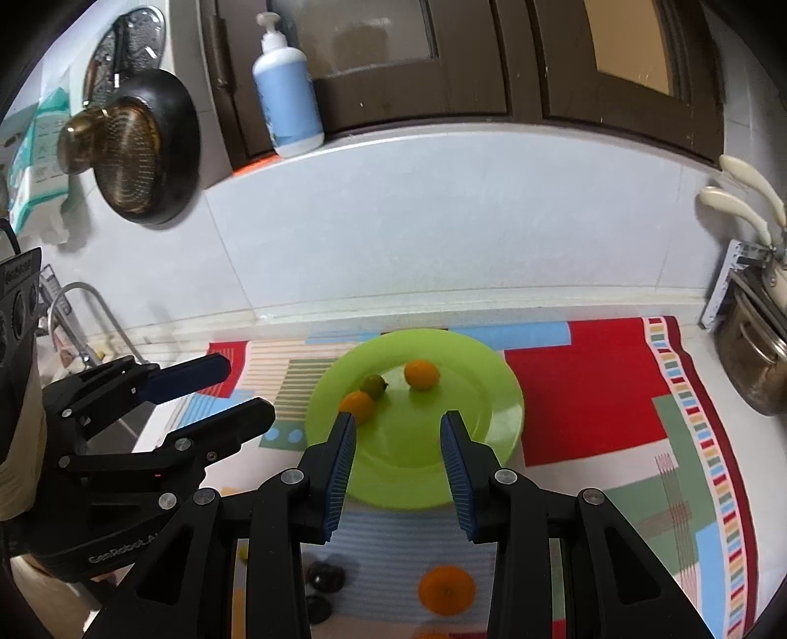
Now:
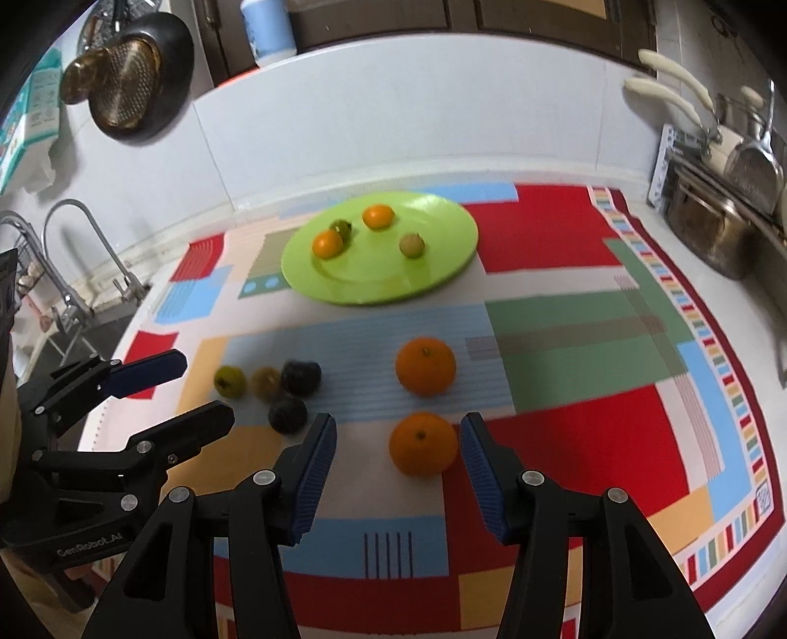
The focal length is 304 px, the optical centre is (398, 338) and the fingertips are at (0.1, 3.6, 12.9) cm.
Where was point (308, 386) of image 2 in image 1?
[333, 586]
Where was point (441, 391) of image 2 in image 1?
[459, 612]
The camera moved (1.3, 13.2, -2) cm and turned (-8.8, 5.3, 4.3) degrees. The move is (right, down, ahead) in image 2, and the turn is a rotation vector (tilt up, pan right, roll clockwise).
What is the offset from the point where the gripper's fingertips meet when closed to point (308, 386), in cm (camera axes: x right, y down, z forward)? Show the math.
Match in image 1: (333, 586)
Lens distortion: too large to triangulate
Depth ~ 21.0 cm
Right of the camera ~ -6.5 cm
Down from the camera ~ 3.5 cm
From the fingertips = (right, down, depth) - fingertips = (-6.5, 3.5, 21.0) - (0.1, 3.6, 12.9) = (-6.6, -0.1, 8.1) cm
Between the fingers? no
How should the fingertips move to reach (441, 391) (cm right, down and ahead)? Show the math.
Match in image 1: (459, 612)
Lens distortion: too large to triangulate
Depth ~ 19.8 cm
Right of the camera = (x - centre x) * depth / focal length = (441 - 398) * 19.8 / 304 = 2.8 cm
Down from the camera = (y - centre y) * depth / focal length = (391 - 338) * 19.8 / 304 = 3.5 cm
From the fingertips = (right, down, depth) - fingertips = (2.8, 3.5, 19.8) - (0.1, 3.6, 12.9) = (2.7, -0.1, 6.9) cm
Between the fingers? no
